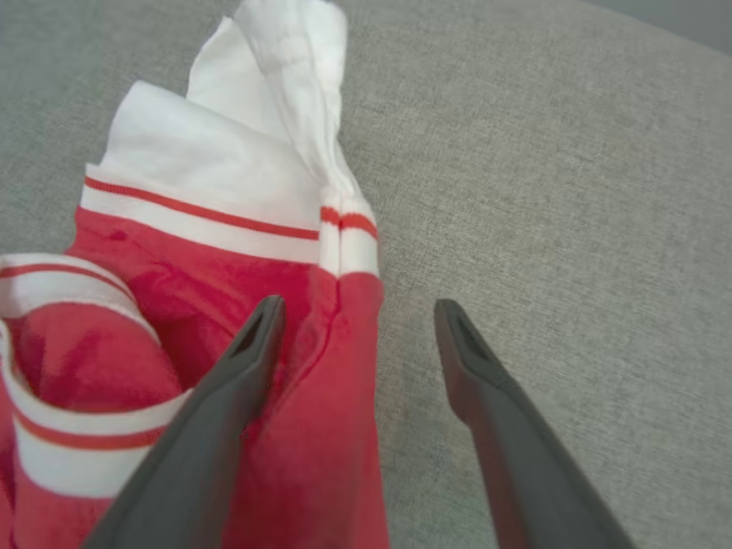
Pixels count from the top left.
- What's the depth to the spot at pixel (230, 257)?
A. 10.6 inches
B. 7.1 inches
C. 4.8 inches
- C
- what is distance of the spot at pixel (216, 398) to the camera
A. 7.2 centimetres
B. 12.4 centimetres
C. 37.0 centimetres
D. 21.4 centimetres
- A
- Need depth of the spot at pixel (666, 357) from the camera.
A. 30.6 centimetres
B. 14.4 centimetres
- B
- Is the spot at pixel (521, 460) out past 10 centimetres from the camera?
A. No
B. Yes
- A
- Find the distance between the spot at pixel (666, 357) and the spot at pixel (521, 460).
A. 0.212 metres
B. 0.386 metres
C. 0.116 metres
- C
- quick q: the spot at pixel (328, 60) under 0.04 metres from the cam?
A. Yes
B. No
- B
